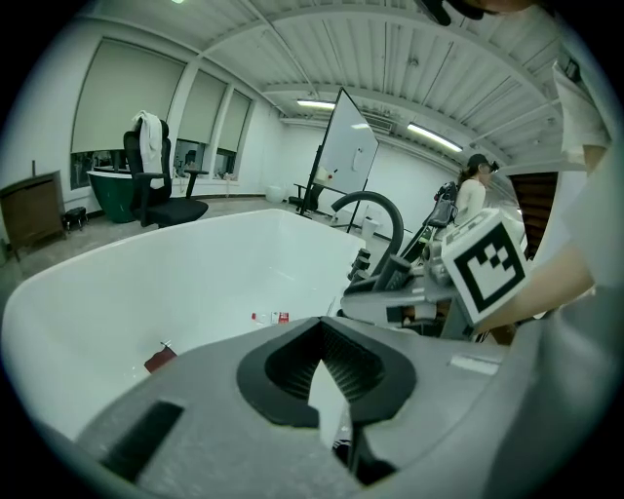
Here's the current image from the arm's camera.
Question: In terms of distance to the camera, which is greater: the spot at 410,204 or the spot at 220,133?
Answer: spot at 410,204

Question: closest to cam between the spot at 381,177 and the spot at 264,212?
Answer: spot at 264,212

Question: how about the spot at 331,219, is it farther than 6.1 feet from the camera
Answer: Yes

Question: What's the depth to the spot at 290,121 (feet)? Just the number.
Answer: 11.5

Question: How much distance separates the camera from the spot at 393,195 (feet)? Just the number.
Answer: 12.0

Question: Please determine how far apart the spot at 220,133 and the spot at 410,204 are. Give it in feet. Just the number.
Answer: 16.5

